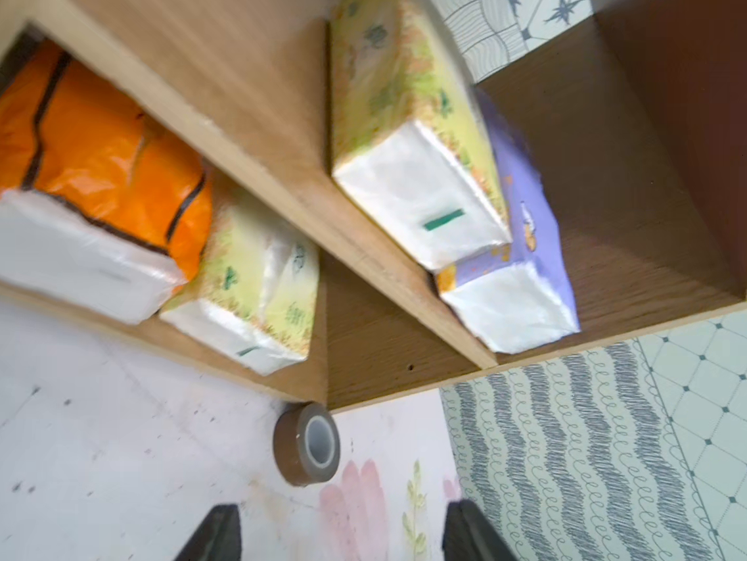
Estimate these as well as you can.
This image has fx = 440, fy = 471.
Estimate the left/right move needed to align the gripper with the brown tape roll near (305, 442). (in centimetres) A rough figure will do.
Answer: Left: 3 cm
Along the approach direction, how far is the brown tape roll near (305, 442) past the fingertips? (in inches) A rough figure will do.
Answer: 7 in
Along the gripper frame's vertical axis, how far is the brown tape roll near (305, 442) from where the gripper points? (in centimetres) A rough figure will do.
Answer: Down: 17 cm
